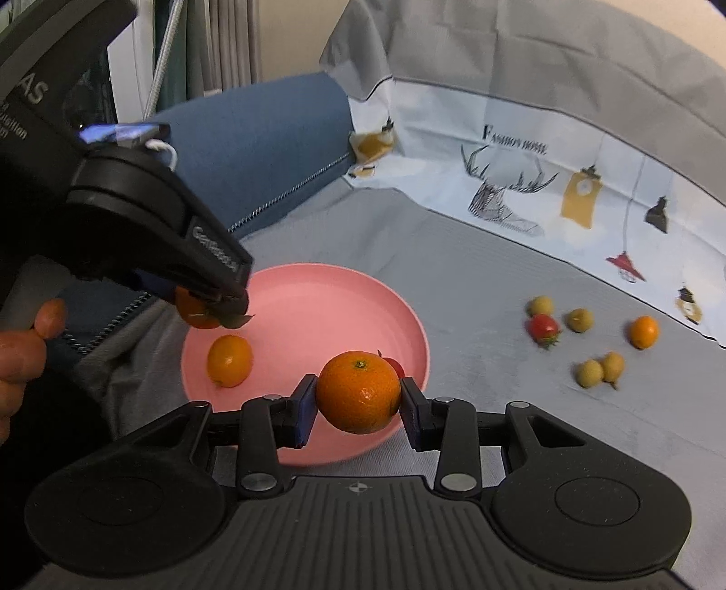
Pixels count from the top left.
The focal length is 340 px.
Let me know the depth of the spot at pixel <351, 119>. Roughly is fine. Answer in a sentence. The camera is 19 inches from the spot at pixel <351, 119>.
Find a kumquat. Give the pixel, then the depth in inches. <228, 361>, 9 inches
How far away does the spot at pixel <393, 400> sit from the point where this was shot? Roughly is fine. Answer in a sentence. I'd say 5 inches.
